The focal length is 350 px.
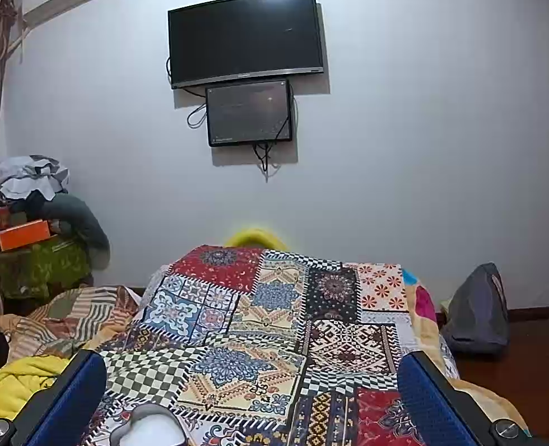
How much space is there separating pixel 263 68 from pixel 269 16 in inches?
10.77

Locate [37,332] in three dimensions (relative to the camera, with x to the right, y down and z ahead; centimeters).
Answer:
(-78.0, 34.6, 90.4)

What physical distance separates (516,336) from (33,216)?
263.7cm

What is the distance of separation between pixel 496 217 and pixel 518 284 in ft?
1.41

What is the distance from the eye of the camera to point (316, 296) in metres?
0.88

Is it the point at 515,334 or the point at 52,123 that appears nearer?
the point at 515,334

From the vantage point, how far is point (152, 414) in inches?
15.89

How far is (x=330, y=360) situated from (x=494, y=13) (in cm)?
186.3

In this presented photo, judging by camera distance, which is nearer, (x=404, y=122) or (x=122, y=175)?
(x=404, y=122)

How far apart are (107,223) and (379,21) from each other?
1819 millimetres

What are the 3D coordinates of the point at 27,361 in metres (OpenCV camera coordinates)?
(-0.524, 0.284, 0.553)

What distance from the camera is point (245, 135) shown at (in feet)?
5.12

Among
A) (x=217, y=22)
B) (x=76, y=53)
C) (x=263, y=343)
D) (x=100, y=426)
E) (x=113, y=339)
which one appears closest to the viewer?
(x=100, y=426)

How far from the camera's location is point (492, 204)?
1.51 metres

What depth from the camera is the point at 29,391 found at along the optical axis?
0.50 meters

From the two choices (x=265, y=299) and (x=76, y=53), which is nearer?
(x=265, y=299)

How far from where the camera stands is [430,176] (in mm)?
1540

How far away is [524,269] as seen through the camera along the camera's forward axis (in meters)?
1.55

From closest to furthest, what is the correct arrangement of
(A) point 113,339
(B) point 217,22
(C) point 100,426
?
1. (C) point 100,426
2. (A) point 113,339
3. (B) point 217,22

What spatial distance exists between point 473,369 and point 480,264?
1.847 feet

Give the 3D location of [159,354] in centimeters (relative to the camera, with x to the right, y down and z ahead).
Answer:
(-19.7, 22.6, 54.3)

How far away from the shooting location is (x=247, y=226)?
1.73 metres

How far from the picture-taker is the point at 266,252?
3.484 ft
